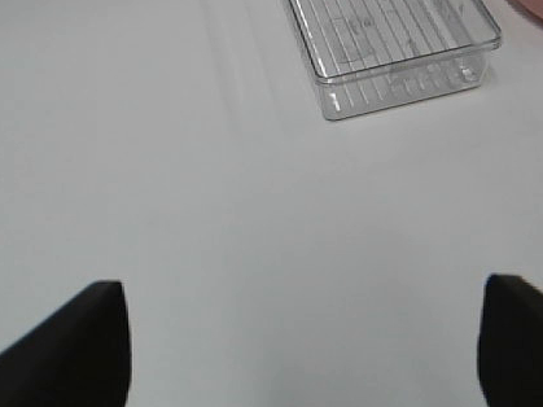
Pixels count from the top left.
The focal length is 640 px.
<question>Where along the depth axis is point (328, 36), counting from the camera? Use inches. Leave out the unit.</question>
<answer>20.1</answer>
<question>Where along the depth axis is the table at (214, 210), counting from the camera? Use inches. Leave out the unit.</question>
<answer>16.8</answer>
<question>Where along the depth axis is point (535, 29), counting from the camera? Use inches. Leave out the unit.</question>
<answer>19.3</answer>
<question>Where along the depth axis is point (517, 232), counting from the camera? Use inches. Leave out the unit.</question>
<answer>15.5</answer>
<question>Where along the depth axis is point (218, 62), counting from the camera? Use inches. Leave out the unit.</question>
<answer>19.9</answer>
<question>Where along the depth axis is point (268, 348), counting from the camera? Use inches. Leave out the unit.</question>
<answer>14.6</answer>
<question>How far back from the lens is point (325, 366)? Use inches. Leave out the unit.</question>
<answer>14.2</answer>
